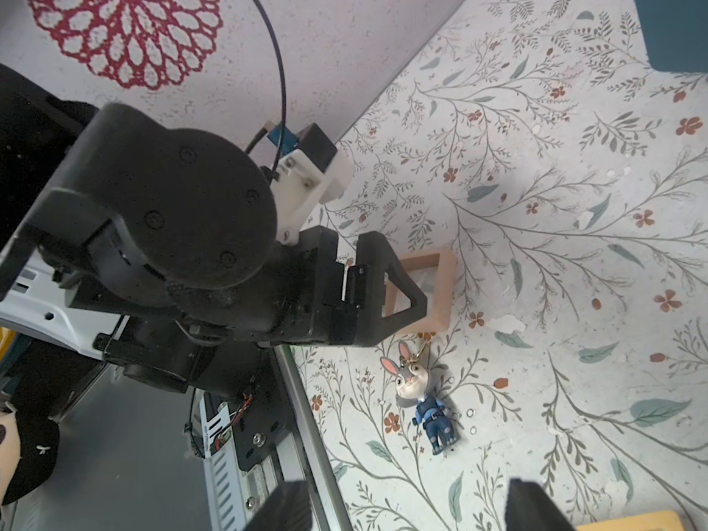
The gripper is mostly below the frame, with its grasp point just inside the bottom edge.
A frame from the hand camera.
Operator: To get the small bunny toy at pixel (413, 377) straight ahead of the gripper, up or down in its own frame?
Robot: Down
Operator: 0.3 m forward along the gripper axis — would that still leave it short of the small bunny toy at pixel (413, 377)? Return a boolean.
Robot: False
